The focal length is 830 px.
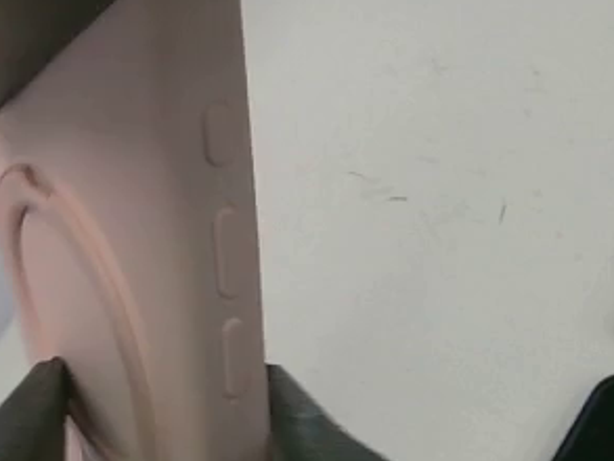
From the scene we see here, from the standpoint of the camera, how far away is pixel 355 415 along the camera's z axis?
0.433 meters

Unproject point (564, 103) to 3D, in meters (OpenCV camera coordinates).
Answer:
(0.139, -0.068, 0.482)

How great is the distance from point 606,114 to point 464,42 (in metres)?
0.122

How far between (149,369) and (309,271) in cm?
39.6

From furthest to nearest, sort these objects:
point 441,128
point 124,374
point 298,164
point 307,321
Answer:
point 298,164 → point 441,128 → point 307,321 → point 124,374

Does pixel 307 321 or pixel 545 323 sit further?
pixel 307 321

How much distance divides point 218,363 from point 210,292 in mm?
12

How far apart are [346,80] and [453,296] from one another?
214mm

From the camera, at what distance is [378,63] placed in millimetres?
591

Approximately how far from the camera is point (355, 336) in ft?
1.519

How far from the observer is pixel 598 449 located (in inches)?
13.92

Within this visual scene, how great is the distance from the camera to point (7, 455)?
0.092 meters

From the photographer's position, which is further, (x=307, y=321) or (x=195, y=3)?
(x=307, y=321)

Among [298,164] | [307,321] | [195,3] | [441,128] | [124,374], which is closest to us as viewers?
[195,3]

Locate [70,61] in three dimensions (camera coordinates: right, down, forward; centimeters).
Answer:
(-3.0, -2.2, 10.3)

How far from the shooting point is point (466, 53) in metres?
0.548

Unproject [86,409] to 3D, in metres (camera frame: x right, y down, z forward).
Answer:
(-0.038, 0.031, 0.139)

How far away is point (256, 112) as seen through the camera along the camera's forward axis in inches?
25.10

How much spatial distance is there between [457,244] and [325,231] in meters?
0.091

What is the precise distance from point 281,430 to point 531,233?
35.6cm

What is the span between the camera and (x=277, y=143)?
0.600 m

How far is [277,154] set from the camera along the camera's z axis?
592 mm

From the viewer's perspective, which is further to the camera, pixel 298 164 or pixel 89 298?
pixel 298 164
